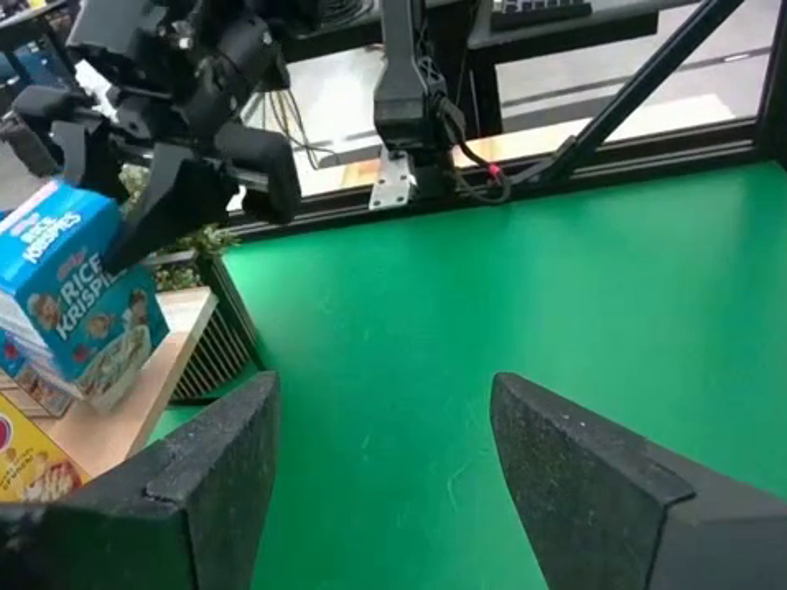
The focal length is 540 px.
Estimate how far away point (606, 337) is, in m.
0.454
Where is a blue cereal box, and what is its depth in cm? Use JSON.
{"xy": [79, 313], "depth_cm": 28.3}
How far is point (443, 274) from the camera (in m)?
0.575
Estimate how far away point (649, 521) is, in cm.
6.1
